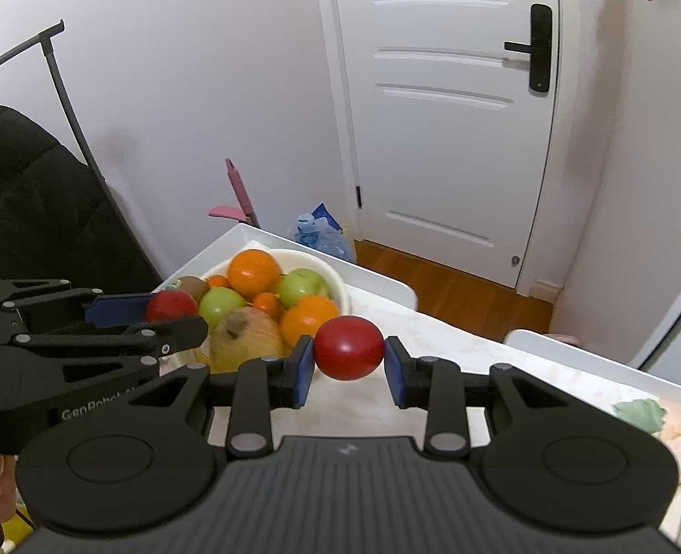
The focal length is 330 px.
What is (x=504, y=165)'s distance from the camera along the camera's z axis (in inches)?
39.70

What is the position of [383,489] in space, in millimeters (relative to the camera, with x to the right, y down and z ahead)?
(7, 34, 46)

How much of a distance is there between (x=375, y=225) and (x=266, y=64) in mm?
883

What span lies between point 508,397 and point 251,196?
1.095 metres

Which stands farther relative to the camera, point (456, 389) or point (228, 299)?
point (228, 299)

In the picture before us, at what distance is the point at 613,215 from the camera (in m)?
0.587

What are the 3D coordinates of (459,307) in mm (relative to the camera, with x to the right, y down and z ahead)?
(478, 127, 1308)

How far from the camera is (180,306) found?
179mm

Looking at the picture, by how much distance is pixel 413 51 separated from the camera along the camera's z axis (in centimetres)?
92.5

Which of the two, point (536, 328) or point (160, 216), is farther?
point (536, 328)

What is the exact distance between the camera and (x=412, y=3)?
31.58 inches

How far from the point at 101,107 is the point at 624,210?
1156 millimetres

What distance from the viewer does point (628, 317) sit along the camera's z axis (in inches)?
14.03

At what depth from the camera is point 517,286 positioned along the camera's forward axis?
4.213ft

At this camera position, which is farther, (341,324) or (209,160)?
(209,160)

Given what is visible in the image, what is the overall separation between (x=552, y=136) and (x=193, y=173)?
107.8 cm

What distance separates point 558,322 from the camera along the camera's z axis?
101.1 cm
